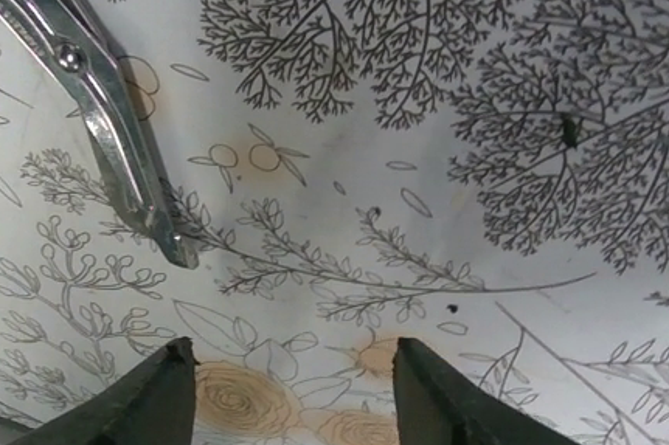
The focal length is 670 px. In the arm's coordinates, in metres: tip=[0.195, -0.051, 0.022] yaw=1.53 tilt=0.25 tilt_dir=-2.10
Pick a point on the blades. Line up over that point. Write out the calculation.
Blades: pixel (83, 75)
Where the gripper would land: (312, 283)
Error right in the picture ~ -0.047 m
Error up in the picture ~ 0.051 m
Picture right, in the arm's axes = (cos(yaw), sin(yaw)) = (cos(1.53), sin(1.53)) = (0.041, 0.999)
Picture up, in the arm's axes = (-sin(yaw), cos(yaw)) = (-0.999, 0.041)
Move = error right * picture right + error up * picture up = -0.047 * (0.041, 0.999) + 0.051 * (-0.999, 0.041) = (-0.053, -0.045) m
Target = tip + move = (0.195, -0.051) + (-0.053, -0.045) = (0.142, -0.096) m
Length of the move = sqrt((-0.053)**2 + (-0.045)**2) = 0.070 m
Lined up before moving (within 0.02 m)? 0.070 >= 0.02, so no
